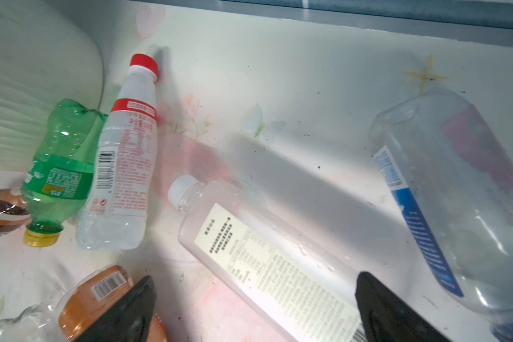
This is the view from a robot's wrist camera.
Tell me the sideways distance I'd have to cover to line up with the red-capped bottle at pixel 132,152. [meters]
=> left: 0.119
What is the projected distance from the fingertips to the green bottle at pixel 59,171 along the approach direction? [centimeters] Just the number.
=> 13.7
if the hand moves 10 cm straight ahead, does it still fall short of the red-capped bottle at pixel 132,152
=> yes
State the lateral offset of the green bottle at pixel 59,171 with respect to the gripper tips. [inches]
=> left: 8.1
